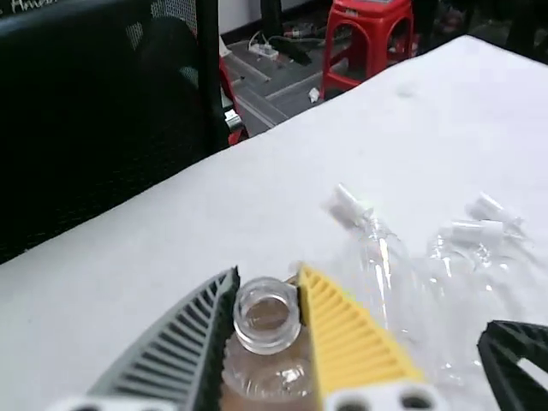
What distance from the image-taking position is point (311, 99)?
5.893 ft

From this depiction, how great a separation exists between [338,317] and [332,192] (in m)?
0.314

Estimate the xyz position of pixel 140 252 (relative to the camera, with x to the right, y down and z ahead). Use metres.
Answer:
(-0.137, 0.046, 0.398)

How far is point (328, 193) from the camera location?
1.361 feet

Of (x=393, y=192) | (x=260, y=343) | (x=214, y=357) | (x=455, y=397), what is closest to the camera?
(x=214, y=357)

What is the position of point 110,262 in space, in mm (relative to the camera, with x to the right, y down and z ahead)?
(-168, 56, 396)

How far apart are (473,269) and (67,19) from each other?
456 mm

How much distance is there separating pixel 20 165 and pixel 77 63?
0.450 feet

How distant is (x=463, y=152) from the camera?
1.401 ft

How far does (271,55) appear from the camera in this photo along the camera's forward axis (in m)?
2.122

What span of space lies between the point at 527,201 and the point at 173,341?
0.384 m

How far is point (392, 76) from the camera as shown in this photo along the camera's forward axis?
1.783 ft

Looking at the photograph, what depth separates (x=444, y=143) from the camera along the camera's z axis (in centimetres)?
44.1

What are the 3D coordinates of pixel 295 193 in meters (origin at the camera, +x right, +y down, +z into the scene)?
(0.023, -0.015, 0.421)

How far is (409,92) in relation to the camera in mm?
515

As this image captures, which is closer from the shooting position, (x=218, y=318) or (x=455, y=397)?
(x=218, y=318)

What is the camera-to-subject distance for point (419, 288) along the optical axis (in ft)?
1.074

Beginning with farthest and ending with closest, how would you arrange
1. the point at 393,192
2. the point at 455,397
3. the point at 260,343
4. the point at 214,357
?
1. the point at 393,192
2. the point at 455,397
3. the point at 260,343
4. the point at 214,357

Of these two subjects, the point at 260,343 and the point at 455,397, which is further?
the point at 455,397

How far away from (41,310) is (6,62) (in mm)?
241

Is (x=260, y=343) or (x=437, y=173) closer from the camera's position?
(x=260, y=343)

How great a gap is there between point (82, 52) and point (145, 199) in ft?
0.562

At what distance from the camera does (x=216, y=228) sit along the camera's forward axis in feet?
1.326
